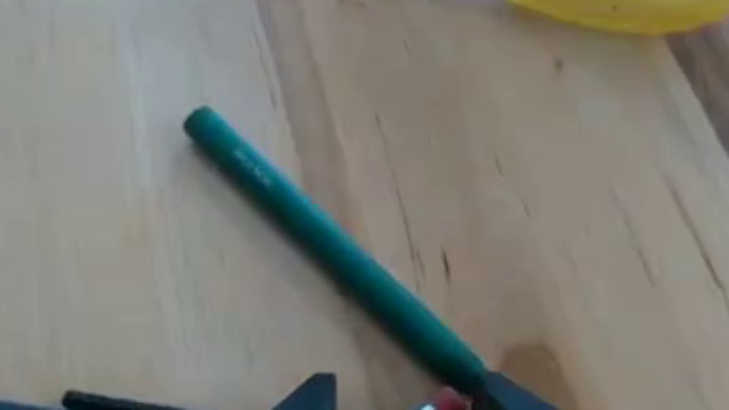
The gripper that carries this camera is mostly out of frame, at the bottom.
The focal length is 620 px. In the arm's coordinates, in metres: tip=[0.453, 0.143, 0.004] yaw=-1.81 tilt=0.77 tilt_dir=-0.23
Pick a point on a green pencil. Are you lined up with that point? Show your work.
Green pencil: at (334, 269)
Going straight down, the gripper lands at: (400, 405)
Error right in the image ~ -0.012 m
Error up in the image ~ 0.026 m
Image right, in the arm's axes = (cos(yaw), sin(yaw)) = (cos(-1.81), sin(-1.81)) = (-0.237, -0.972)
Image up, in the arm's axes = (-sin(yaw), cos(yaw)) = (0.972, -0.237)
Move = error right * image right + error up * image up = -0.012 * (-0.237, -0.972) + 0.026 * (0.972, -0.237) = (0.028, 0.006) m
Target = tip + move = (0.453, 0.143) + (0.028, 0.006) = (0.481, 0.149) m
Length of the move = sqrt(0.028**2 + 0.006**2) = 0.029 m
Lined up (within 0.02 m)? 0.029 >= 0.02, so no
